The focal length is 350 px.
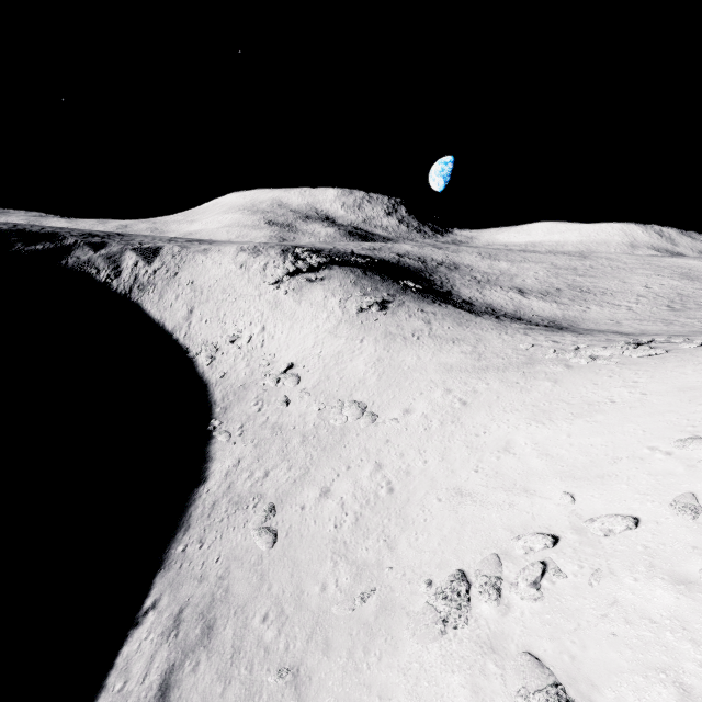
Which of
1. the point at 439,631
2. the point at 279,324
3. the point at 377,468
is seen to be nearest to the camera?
the point at 439,631

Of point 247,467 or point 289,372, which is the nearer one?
point 247,467

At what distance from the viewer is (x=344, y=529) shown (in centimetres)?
1623

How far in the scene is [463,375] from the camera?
2648 cm

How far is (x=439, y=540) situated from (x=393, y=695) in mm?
5327

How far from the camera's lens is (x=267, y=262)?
162ft

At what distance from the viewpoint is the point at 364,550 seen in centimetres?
1462

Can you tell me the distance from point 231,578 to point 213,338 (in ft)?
97.8

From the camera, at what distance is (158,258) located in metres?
49.9

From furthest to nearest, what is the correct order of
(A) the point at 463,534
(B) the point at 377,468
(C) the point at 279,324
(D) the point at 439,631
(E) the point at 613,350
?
(C) the point at 279,324, (E) the point at 613,350, (B) the point at 377,468, (A) the point at 463,534, (D) the point at 439,631

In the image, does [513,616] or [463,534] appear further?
[463,534]

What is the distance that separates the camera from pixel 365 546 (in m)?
14.8

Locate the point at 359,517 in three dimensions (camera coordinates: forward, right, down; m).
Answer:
(16.70, 0.39, 7.91)

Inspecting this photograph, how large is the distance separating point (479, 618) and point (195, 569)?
40.7 feet

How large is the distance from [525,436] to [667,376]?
719 cm

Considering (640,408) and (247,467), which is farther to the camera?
(247,467)

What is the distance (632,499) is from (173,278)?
165 feet

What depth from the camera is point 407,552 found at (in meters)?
13.5

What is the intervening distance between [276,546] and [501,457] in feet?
36.9

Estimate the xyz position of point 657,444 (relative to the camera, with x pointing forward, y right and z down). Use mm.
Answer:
(12742, 11130, 3405)

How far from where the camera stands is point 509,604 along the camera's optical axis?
9.90m

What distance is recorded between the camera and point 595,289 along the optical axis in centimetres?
5838

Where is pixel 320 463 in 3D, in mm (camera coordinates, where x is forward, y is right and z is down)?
(22094, -1899, 7077)
